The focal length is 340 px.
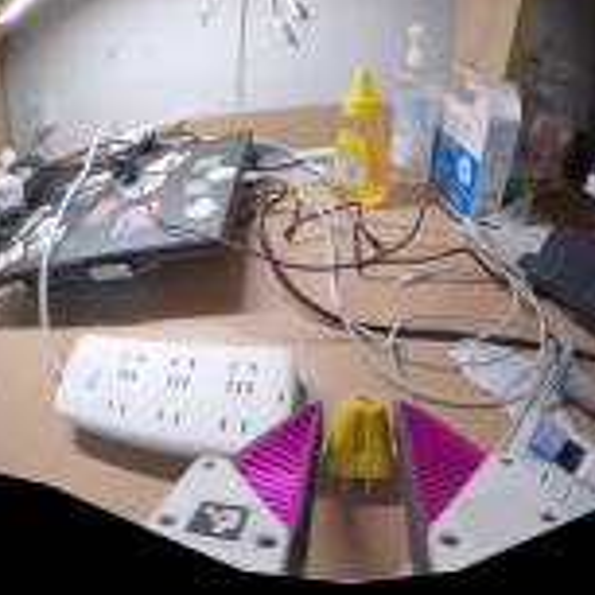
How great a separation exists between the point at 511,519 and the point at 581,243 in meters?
0.27

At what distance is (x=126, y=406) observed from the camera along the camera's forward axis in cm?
18.9

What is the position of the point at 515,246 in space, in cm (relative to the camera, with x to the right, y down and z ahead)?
(21.9, -5.0, 29.2)

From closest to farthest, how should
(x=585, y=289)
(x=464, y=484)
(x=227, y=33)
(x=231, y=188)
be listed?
1. (x=464, y=484)
2. (x=585, y=289)
3. (x=231, y=188)
4. (x=227, y=33)

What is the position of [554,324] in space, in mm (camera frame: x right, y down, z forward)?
(208, 26, 221)

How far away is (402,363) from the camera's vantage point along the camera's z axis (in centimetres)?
22.6

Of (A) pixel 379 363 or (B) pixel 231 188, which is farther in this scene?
(B) pixel 231 188

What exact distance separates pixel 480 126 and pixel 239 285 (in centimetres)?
27.4

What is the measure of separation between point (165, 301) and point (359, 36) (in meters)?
0.54

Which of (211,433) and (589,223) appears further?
(589,223)

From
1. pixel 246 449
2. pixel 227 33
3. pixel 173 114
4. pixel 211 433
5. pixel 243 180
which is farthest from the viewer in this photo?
pixel 173 114

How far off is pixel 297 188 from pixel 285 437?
33.3 cm

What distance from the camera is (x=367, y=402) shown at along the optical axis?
0.529 feet

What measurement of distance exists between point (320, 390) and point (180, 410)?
0.09 metres

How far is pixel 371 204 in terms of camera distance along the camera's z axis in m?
0.36

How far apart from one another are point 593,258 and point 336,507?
0.28 metres

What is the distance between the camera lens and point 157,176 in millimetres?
345

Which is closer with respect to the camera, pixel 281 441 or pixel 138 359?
pixel 281 441

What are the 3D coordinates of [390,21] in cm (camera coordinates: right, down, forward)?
(14.5, -49.2, 43.9)

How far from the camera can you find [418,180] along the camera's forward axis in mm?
399

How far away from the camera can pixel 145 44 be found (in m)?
0.47

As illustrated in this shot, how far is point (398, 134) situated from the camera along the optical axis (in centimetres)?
35.9

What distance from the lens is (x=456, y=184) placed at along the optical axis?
340 millimetres
